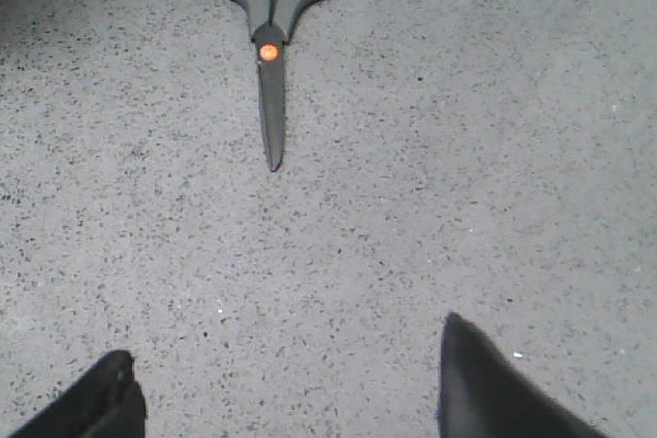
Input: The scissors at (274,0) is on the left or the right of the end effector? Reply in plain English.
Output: To center on the scissors at (274,0), the arm must translate left.
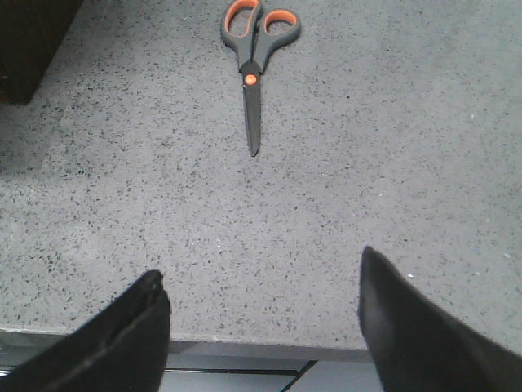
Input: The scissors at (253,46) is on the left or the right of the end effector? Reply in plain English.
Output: To center on the scissors at (253,46), the arm must translate left.
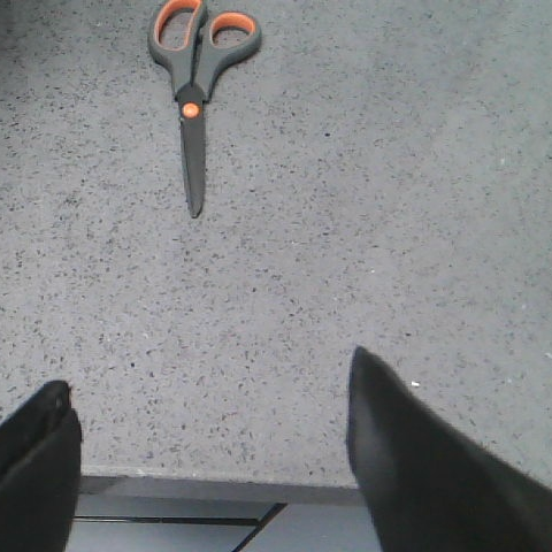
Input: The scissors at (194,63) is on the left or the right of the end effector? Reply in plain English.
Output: To center on the scissors at (194,63), the arm must translate left.
